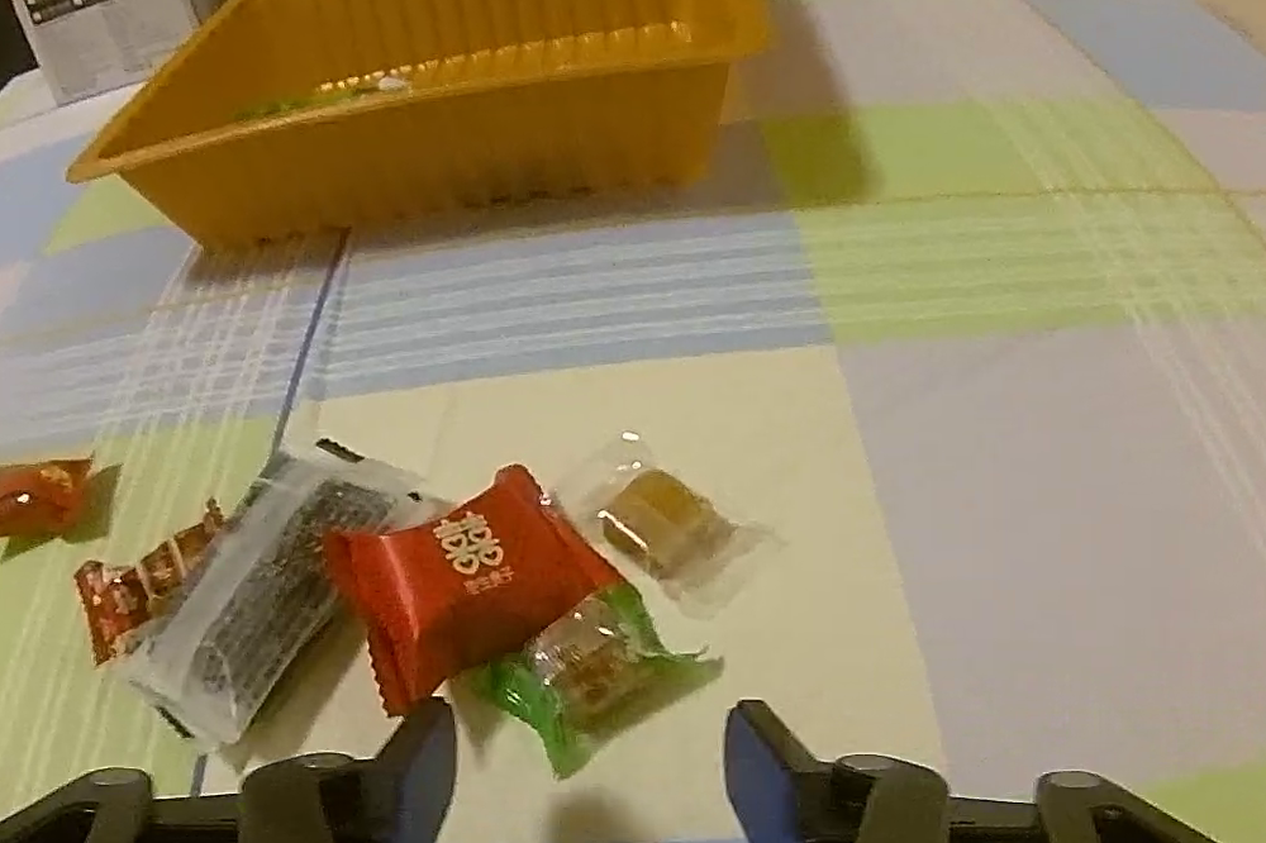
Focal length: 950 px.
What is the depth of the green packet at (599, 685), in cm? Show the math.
Real size ≈ 2.7 cm
Endpoints: (553, 624), (627, 721)
Size in pixels = sqrt((627 - 553)^2 + (721 - 624)^2) = 122 px
Distance from the camera = focal length * real size / size in pixels = 950 * 2.7 / 122 = 21.0 cm
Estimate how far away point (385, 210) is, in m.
0.357
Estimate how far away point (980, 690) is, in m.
0.193
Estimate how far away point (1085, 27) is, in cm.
39.8
